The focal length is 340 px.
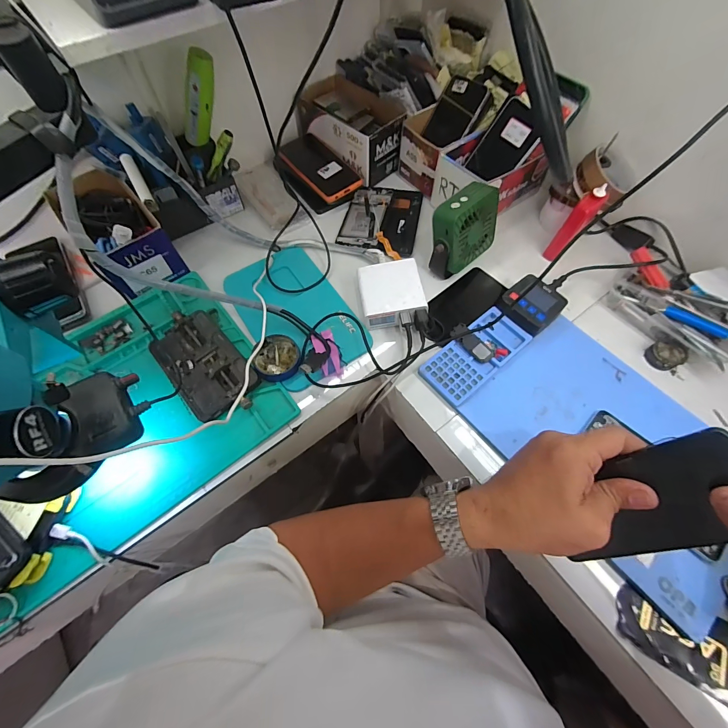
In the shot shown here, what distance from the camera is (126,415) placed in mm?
309

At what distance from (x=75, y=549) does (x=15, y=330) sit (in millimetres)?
236

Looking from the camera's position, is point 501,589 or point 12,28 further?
point 501,589

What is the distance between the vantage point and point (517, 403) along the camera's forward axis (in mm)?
435

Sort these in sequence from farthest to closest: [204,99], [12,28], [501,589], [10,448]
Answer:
[501,589]
[204,99]
[12,28]
[10,448]

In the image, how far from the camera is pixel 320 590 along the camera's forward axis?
0.300 metres

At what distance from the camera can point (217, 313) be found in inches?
19.65

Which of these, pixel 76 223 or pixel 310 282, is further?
pixel 310 282

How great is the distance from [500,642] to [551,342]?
364mm

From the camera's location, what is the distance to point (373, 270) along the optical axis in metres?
0.494

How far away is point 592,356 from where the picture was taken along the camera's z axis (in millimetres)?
465

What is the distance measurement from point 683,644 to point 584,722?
25.5 cm

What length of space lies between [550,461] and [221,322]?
0.436 meters

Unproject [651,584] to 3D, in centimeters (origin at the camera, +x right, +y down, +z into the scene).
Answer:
(29.1, 22.3, 34.6)

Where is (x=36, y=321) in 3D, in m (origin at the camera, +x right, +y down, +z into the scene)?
(-0.301, -0.039, 0.314)

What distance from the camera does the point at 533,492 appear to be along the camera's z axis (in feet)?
0.829

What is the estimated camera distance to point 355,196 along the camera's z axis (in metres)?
0.616

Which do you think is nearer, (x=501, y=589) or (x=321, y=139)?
(x=321, y=139)

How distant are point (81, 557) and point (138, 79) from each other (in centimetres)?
60.2

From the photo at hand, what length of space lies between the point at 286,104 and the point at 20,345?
59.1 centimetres

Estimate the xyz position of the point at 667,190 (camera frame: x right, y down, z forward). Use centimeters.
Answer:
(45.3, -25.9, 50.9)

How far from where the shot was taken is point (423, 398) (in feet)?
1.465

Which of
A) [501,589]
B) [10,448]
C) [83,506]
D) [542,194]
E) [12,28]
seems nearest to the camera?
[10,448]
